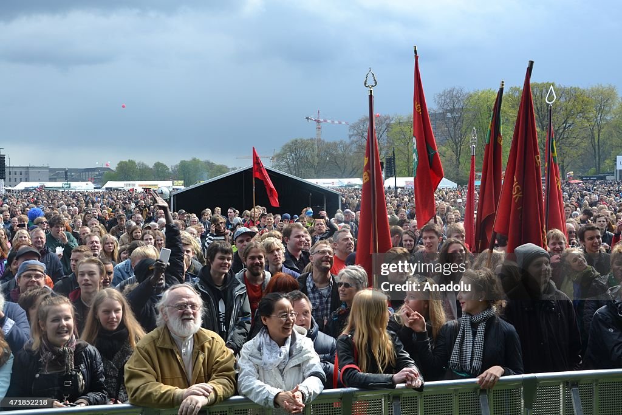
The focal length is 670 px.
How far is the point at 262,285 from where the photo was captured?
5.89 metres

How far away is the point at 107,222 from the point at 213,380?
48.6ft

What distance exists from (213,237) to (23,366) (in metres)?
6.87

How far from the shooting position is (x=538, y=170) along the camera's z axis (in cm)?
776

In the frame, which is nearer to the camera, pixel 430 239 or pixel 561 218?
pixel 430 239

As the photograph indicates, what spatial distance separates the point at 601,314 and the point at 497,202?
4.55m

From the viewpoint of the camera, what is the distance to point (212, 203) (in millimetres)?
24953

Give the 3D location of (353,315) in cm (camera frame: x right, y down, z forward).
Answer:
(28, 69, 429)

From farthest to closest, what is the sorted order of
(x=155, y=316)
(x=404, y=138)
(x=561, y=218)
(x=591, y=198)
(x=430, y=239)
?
(x=404, y=138)
(x=591, y=198)
(x=561, y=218)
(x=430, y=239)
(x=155, y=316)

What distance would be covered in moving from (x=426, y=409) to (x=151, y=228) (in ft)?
22.6

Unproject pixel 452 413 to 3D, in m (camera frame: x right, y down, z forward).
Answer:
(0.84, 1.23, 3.98)

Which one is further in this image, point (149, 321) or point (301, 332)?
point (149, 321)

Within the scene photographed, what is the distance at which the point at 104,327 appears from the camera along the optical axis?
182 inches

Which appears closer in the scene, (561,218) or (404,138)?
(561,218)

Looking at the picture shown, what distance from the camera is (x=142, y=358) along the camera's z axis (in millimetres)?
3770

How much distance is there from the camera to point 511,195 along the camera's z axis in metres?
7.64

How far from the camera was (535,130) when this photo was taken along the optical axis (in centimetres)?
810

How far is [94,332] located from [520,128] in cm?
550

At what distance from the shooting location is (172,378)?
3.79 m

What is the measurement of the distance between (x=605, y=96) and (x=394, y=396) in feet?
246

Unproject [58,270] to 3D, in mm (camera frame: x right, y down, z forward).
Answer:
(-3400, 841, 8961)

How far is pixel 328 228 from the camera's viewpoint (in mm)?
12891

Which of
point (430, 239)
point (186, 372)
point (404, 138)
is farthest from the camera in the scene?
point (404, 138)
